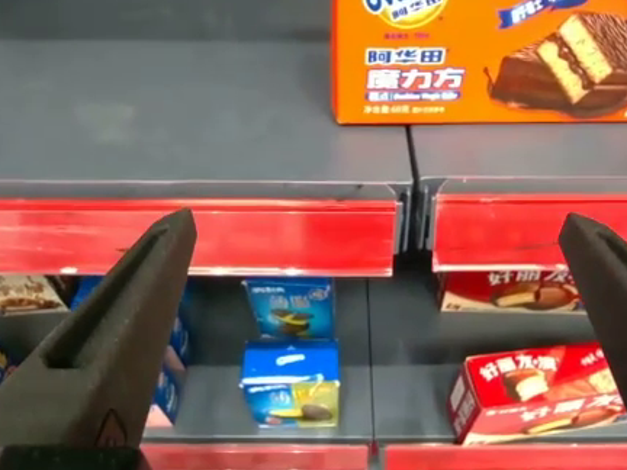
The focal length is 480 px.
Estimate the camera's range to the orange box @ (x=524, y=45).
219 mm.

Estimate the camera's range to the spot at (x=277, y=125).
264 mm.

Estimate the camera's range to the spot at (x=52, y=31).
348 mm.

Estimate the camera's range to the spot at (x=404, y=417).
577 mm.

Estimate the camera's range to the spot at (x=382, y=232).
233 mm.

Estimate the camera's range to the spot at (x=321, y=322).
601 mm.

